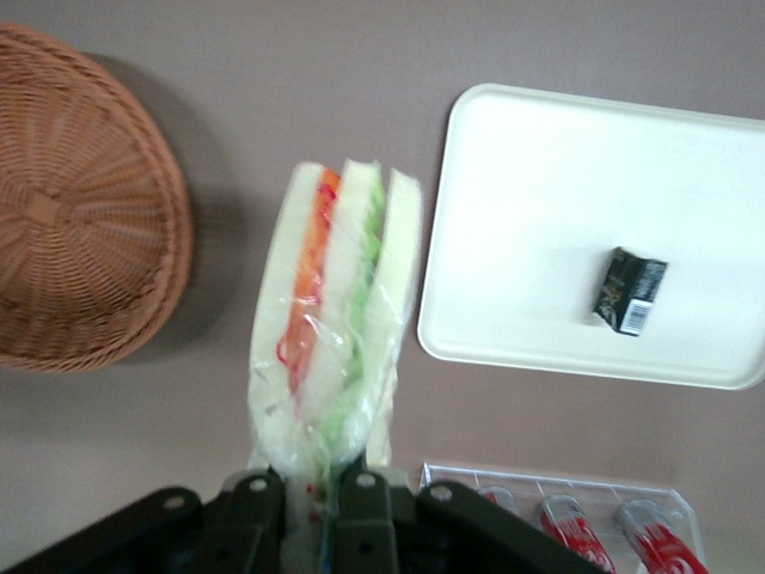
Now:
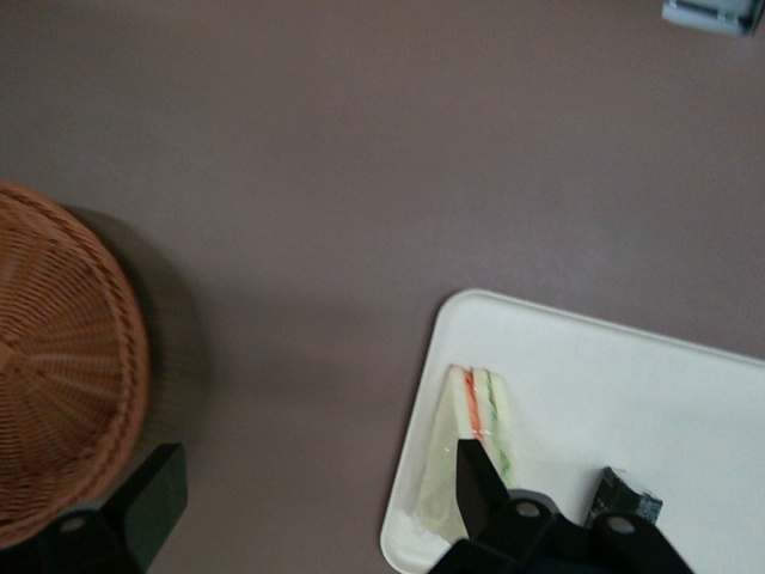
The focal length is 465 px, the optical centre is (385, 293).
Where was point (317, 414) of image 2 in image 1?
hidden
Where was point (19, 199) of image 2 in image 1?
[19, 36]
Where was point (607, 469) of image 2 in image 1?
[617, 248]
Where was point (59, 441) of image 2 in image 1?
[121, 281]
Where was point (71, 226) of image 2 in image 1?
[80, 61]
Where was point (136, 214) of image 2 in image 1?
[138, 51]
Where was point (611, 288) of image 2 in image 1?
[620, 68]
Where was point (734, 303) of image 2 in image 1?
[747, 65]
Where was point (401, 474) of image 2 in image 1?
[430, 274]
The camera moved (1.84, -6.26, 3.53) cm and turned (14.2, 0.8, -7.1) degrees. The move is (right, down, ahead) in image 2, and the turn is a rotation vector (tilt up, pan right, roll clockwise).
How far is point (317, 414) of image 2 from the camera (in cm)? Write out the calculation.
In image 1: hidden, so can't triangulate
Depth ≈ 41.8 cm
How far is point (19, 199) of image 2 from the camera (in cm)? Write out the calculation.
In image 1: (19, 36)
Lens distortion: small
Corrected for the turn = (19, 36) rotated by (-14.2, -0.8, 7.1) degrees = (73, 131)
Parallax in y = 131 - 199 = -68 px
Pixels from centre = 131 - 293 = -162 px
Depth = (focal length * move down - pixels from centre * move ahead) / parallax = (465 * (-6.26) - (-162) * 3.53) / (-68) = (-2910.9 - (-571.86)) / (-68) = -2339.04 / (-68) = 34.4 cm
